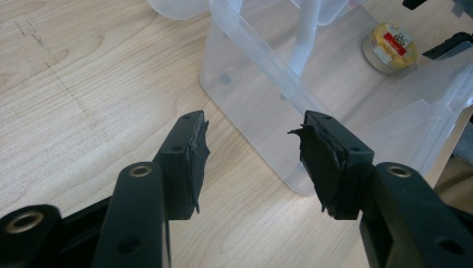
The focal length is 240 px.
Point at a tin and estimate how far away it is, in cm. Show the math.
Location: (388, 47)
Edge pixels: (371, 32), (406, 67)
Apparent size = √((406 − 371)² + (67 − 32)²) = 49 px
Physical size ≈ 6.5 cm
Distance from the camera = focal length × physical size / apparent size = 240 × 6.5 / 49 = 31.8 cm
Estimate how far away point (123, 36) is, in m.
0.242
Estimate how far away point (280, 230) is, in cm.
21.5
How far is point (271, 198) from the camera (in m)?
0.224
